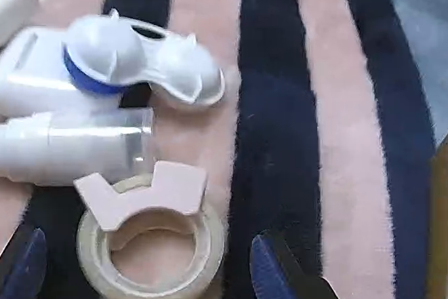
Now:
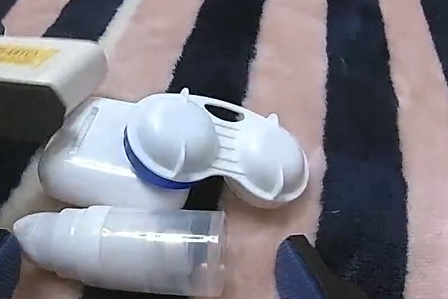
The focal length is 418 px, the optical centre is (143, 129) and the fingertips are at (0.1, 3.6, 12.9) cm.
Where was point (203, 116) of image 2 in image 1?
[131, 33]
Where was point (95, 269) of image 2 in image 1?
[42, 168]
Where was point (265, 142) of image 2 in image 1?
[185, 56]
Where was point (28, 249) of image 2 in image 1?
out of view
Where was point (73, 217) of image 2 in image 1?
[19, 127]
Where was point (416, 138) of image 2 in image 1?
[323, 59]
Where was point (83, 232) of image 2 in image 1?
[30, 138]
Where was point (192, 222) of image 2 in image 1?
[127, 118]
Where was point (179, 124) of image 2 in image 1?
[111, 37]
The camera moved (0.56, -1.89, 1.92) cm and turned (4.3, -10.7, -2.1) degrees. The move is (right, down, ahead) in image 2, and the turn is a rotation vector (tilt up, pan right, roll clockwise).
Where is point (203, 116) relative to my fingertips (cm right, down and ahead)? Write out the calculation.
Same point in image 1: (131, 33)
Lens distortion: small
With the camera's turn undone = (131, 33) rotated by (-4.3, 10.7, 2.1) degrees = (212, 66)
Parallax in y = 66 - 116 = -50 px
Pixels from centre = 66 - 129 = -63 px
Depth = (focal length * move down - pixels from centre * move ahead) / parallax = (418 * (-1.89) - (-63) * 1.92) / (-50) = (-790.02 - (-120.96)) / (-50) = -669.06 / (-50) = 13.4 cm
Right of the camera = (x - centre x) * depth / focal length = (203 - 143) * 13.4 / 418 = 1.9 cm
Down from the camera = (y - centre y) * depth / focal length = (116 - 129) * 13.4 / 418 = -0.4 cm
Offset = (right, down, depth) - fingertips = (1.9, -0.4, 13.4) - (0.1, 3.6, 12.9) = (1.8, -4.0, 0.5) cm
Would the fingertips close on that exact spot? no
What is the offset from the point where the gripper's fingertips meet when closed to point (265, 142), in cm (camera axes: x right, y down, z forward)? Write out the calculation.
Same point in image 1: (185, 56)
Lens distortion: small
With the camera's turn undone = (185, 56) rotated by (-4.3, 10.7, 2.1) degrees = (268, 89)
Parallax in y = 89 - 142 = -53 px
Pixels from centre = 89 - 129 = -40 px
Depth = (focal length * move down - pixels from centre * move ahead) / parallax = (418 * (-1.89) - (-40) * 1.92) / (-53) = (-790.02 - (-76.8)) / (-53) = -713.22 / (-53) = 13.5 cm
Right of the camera ~ 4.1 cm
Down from the camera ~ 0.4 cm
Offset = (right, down, depth) - fingertips = (4.1, 0.4, 13.5) - (0.1, 3.6, 12.9) = (4.0, -3.2, 0.6) cm
Would the fingertips close on that exact spot? no
